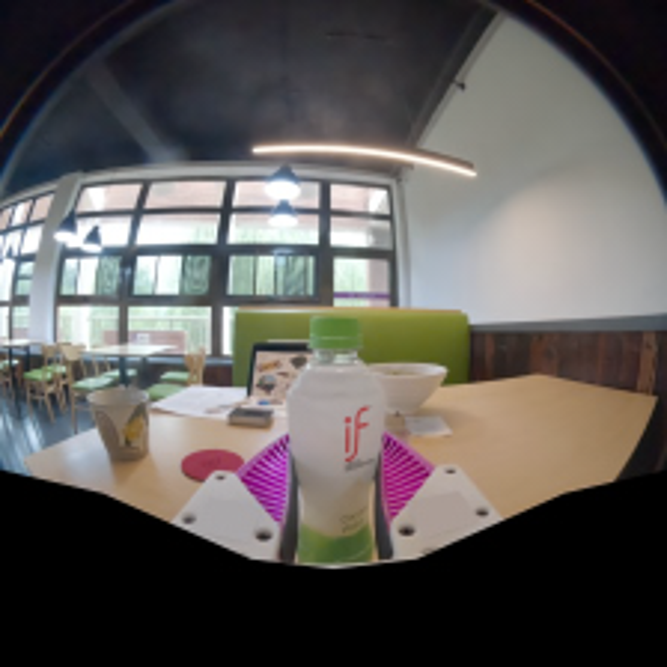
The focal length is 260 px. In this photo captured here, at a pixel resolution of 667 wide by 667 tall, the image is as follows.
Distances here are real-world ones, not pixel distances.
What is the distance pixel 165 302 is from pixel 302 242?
176.1cm

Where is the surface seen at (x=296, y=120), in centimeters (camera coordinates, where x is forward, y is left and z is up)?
(200.7, 39.3, 220.6)

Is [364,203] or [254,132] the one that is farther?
[364,203]

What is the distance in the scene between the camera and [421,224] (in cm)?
228.8

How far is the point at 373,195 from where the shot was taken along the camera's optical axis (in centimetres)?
300.2

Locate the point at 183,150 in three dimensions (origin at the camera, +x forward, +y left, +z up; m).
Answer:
(2.153, 1.850, 2.232)

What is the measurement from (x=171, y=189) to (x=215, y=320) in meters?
1.90

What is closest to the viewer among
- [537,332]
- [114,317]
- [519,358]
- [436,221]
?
[537,332]

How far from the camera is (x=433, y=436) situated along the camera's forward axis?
1.297ft

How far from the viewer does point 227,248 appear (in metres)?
2.71

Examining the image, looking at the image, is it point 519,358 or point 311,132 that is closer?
point 519,358

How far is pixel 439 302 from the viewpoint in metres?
2.01

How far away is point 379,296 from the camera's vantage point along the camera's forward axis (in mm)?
2998

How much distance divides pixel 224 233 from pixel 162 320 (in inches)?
49.01

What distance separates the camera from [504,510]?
162 millimetres

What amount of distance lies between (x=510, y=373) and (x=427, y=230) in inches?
62.44

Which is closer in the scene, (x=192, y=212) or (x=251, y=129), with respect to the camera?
(x=251, y=129)

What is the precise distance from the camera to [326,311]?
128.7cm

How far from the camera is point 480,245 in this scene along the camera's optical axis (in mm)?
1374

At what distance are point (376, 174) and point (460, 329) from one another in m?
2.52

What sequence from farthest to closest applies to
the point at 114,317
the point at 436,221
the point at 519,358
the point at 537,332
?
the point at 114,317
the point at 436,221
the point at 519,358
the point at 537,332

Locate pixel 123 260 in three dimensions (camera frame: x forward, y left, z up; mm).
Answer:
(2320, 2611, 893)

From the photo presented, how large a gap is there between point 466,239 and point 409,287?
1.15 metres
